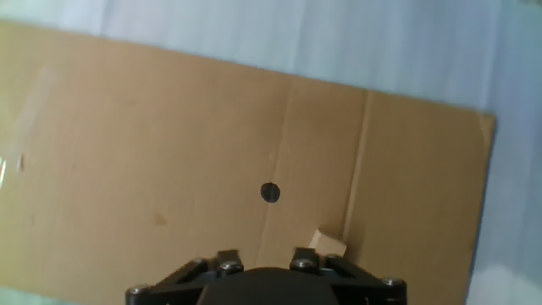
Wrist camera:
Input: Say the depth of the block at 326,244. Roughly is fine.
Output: 41 centimeters, roughly.
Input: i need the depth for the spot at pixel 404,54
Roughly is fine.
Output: I'd estimate 44 centimeters.
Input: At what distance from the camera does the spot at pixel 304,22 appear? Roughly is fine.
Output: I'd say 44 centimeters.
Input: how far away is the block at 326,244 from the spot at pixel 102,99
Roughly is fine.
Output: The distance is about 29 centimeters.
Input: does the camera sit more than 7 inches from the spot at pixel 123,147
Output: Yes
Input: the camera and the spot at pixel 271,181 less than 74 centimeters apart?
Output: Yes
